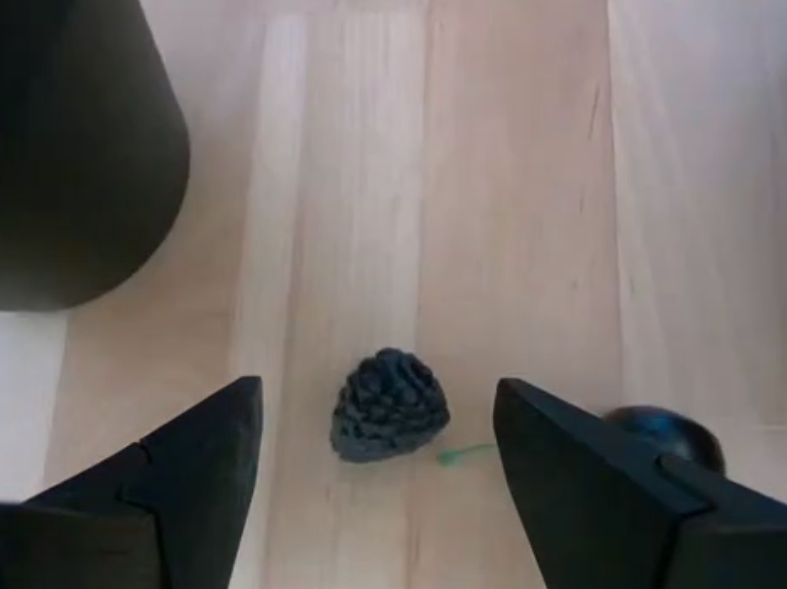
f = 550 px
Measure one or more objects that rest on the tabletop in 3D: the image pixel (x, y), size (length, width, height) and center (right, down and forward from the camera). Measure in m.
dark pine cone: [392, 404]; [0.026, 0.021, 0.017]; [-0.002, 0.026, 0.122] m

